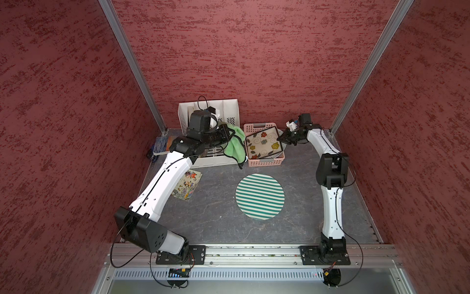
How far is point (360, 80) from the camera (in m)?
0.96
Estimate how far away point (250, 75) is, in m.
0.95
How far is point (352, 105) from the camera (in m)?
1.06
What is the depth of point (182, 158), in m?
0.49
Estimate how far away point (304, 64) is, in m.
0.91
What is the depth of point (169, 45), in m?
0.84
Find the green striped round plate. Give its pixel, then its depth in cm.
(259, 196), 92.4 cm
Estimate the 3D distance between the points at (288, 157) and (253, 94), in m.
0.43
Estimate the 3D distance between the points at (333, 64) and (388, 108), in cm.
33.7
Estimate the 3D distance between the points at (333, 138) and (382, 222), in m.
0.58
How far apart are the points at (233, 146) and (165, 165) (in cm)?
33.8
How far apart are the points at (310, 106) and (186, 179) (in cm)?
87.7
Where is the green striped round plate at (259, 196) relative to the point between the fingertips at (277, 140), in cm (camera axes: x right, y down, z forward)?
-11.9, 30.0, -12.4
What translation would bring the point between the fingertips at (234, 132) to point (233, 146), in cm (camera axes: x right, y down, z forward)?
-0.3, 6.1, 2.3
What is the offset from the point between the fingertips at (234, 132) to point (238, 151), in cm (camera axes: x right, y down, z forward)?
1.7, 8.0, 2.5
